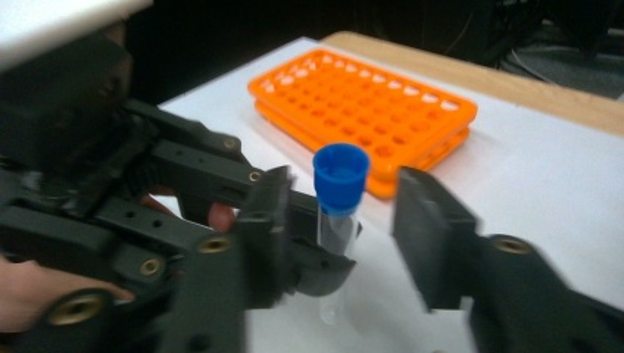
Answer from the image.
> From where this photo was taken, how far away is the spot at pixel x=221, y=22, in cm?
108.8 cm
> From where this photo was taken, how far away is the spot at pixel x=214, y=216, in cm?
15.2 cm
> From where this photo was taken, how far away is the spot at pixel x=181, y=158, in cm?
13.3 cm
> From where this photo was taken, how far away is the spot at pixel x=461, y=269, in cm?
7.1 cm
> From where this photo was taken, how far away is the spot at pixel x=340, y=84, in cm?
36.0 cm
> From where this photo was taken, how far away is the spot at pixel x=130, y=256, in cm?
10.1 cm
